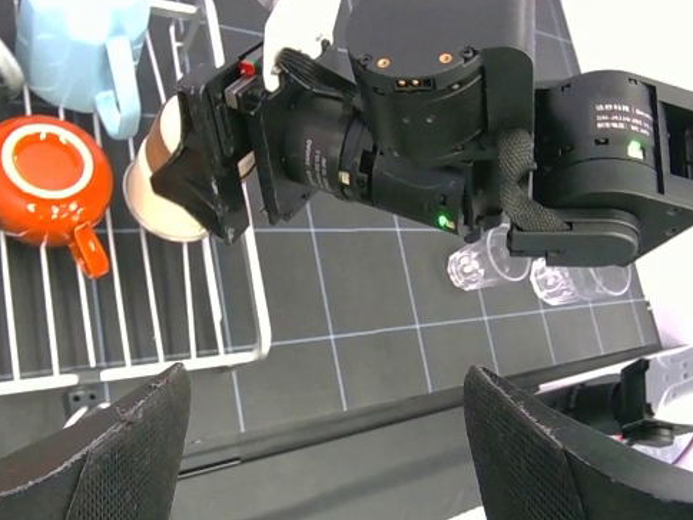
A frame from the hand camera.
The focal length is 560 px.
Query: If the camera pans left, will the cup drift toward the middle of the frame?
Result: yes
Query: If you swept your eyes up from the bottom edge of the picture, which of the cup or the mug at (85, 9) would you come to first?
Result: the cup
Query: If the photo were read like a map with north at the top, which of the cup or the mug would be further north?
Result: the mug
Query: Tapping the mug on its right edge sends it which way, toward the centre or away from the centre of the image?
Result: away from the centre
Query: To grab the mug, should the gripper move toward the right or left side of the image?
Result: left
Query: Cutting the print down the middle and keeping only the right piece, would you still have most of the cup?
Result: no
